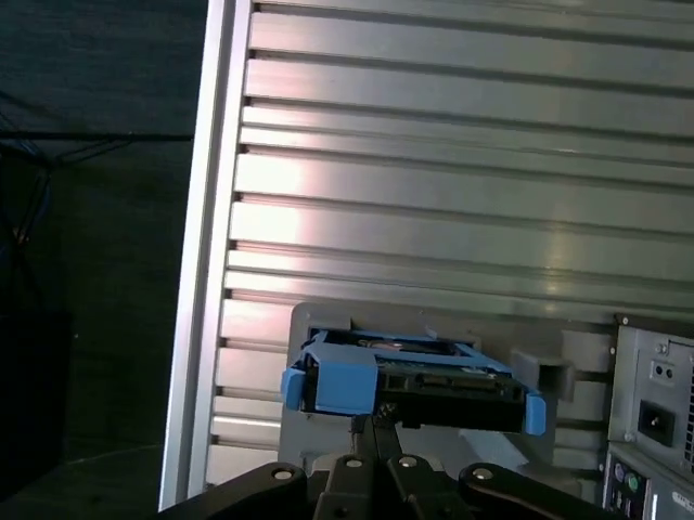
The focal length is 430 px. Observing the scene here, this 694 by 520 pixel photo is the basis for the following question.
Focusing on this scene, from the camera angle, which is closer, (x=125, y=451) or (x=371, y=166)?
(x=371, y=166)

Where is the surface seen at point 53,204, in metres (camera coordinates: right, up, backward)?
(-0.810, 0.167, -1.171)

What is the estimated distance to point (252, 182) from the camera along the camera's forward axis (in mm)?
351

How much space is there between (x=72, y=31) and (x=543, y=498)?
1553 mm

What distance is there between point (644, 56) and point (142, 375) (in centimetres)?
122.9

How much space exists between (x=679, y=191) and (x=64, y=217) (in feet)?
4.383

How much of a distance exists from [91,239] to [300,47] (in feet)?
3.462

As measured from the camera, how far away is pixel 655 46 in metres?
0.348

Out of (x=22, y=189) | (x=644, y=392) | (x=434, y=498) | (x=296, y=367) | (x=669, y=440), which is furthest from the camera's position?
(x=22, y=189)

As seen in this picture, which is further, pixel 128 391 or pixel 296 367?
pixel 128 391

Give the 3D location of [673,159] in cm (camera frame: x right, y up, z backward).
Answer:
(26.8, 8.6, -34.8)

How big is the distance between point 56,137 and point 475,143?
37.99 inches

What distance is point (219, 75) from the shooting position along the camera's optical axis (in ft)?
1.161

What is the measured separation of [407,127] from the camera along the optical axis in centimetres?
35.0

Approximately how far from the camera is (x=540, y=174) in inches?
13.74

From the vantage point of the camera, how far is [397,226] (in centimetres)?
34.9

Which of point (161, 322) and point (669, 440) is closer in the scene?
point (669, 440)

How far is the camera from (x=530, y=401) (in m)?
0.185

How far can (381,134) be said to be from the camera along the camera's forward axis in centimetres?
35.0

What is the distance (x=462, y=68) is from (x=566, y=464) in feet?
1.094

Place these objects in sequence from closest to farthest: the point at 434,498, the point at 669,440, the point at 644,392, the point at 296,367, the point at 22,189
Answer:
the point at 434,498 < the point at 296,367 < the point at 669,440 < the point at 644,392 < the point at 22,189

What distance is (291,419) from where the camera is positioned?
13.25 inches

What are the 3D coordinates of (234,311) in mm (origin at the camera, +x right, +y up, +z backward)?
(-91, -38, -349)
